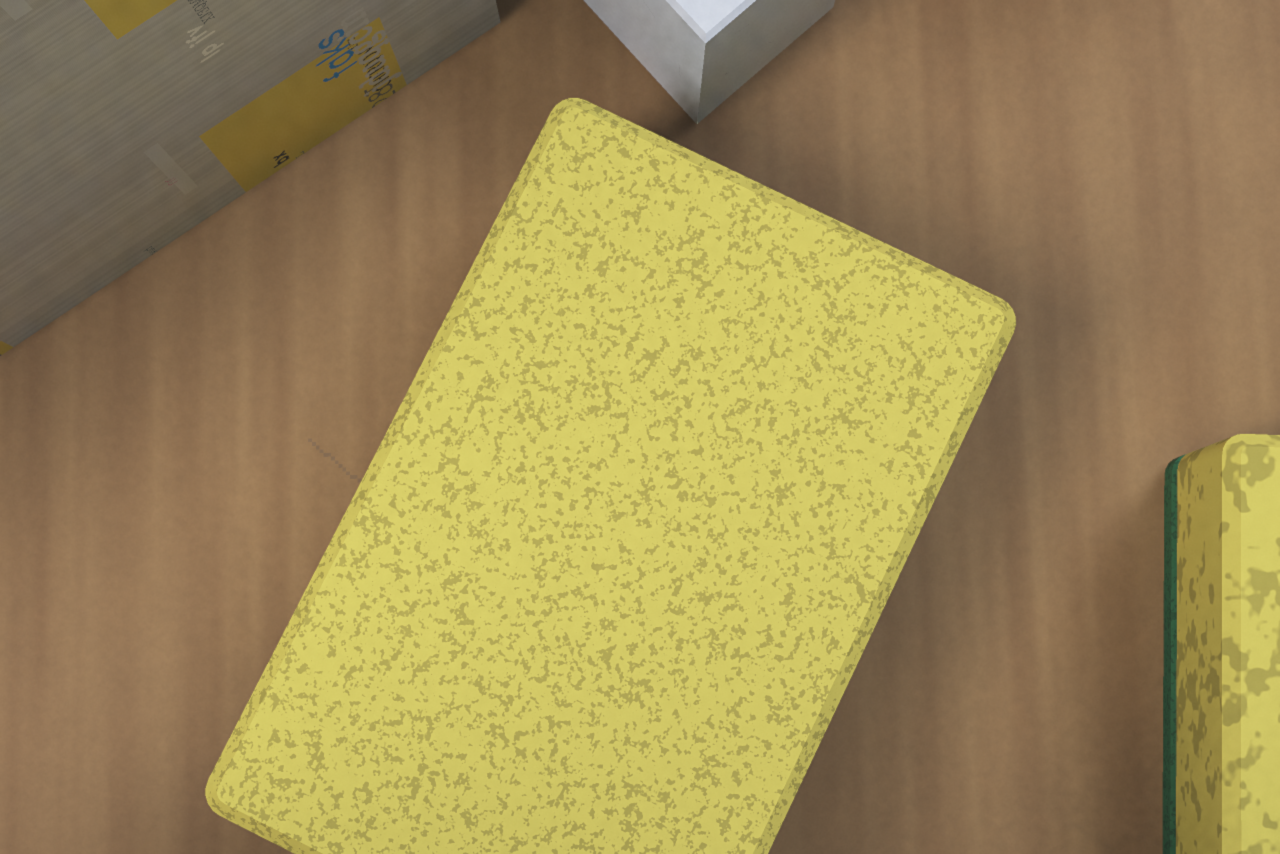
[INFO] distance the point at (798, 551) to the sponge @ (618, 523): 2.4 cm
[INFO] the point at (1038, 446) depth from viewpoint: 28.3 cm
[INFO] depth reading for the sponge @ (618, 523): 24.2 cm
